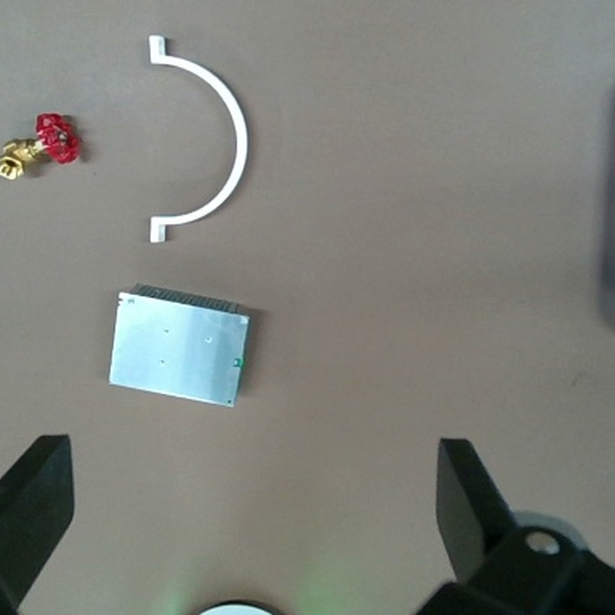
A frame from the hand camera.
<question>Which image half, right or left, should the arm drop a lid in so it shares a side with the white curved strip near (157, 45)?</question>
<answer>Left</answer>
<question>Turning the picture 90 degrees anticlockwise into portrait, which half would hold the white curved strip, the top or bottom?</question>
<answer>Bottom</answer>
